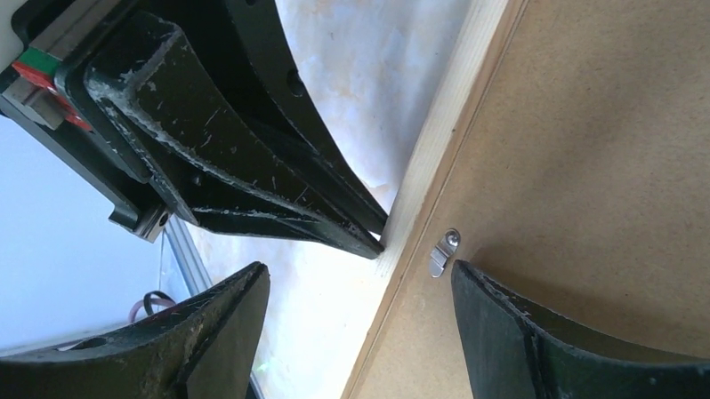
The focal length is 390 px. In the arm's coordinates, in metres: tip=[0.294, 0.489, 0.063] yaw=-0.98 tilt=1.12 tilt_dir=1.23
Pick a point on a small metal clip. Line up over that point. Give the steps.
Small metal clip: at (444, 249)
Spot straight below the gripper: (417, 260)
Gap right in the image: about 0.015 m
Gap up in the image: about 0.006 m
Image right, in the arm's axes = (cos(yaw), sin(yaw)) = (cos(-0.98), sin(-0.98)) = (0.557, -0.830)
Image up, in the arm's axes = (-sin(yaw), cos(yaw)) = (0.830, 0.557)
Move = gap right * image right + gap up * image up = 0.015 * (0.557, -0.830) + 0.006 * (0.830, 0.557) = (0.013, -0.009) m
Goal = tip + move = (0.294, 0.489) + (0.013, -0.009) = (0.307, 0.480) m
Distance to move = sqrt(0.013^2 + (-0.009)^2) = 0.016 m
Lined up already (within 0.02 m)? 0.016 < 0.02, so yes
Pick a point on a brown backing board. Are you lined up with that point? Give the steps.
Brown backing board: at (591, 199)
Spot straight below the gripper: (417, 260)
Gap right in the image: about 0.070 m
Gap up in the image: about 0.028 m
Image right, in the arm's axes = (cos(yaw), sin(yaw)) = (cos(-0.98), sin(-0.98)) = (0.557, -0.830)
Image up, in the arm's axes = (-sin(yaw), cos(yaw)) = (0.830, 0.557)
Move = gap right * image right + gap up * image up = 0.070 * (0.557, -0.830) + 0.028 * (0.830, 0.557) = (0.062, -0.043) m
Goal = tip + move = (0.294, 0.489) + (0.062, -0.043) = (0.356, 0.446) m
Distance to move = sqrt(0.062^2 + (-0.043)^2) = 0.075 m
Lined up (within 0.02 m)? 0.075 >= 0.02, so no
